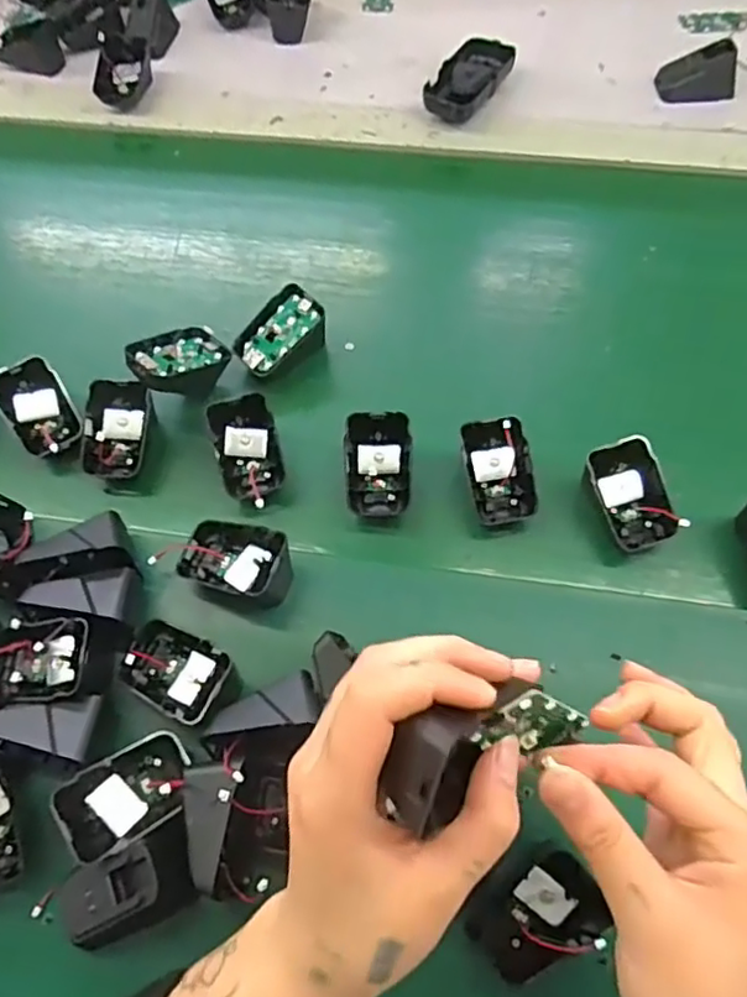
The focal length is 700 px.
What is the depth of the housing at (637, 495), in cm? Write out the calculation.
Edge pixels: (608, 444), (658, 544)
Physical span ~ 7.3 cm
Apparent span = sqrt((658 - 608)**2 + (544 - 444)**2) = 112 px
Distance = focal length * physical span / apparent span = 700 * 7.3 / 112 = 45.6 cm
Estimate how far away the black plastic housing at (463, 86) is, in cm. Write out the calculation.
Edge pixels: (436, 115), (507, 44)
Physical span ~ 9.4 cm
Apparent span = sqrt((507 - 436)**2 + (115 - 44)**2) = 100 px
Distance = focal length * physical span / apparent span = 700 * 9.4 / 100 = 65.8 cm
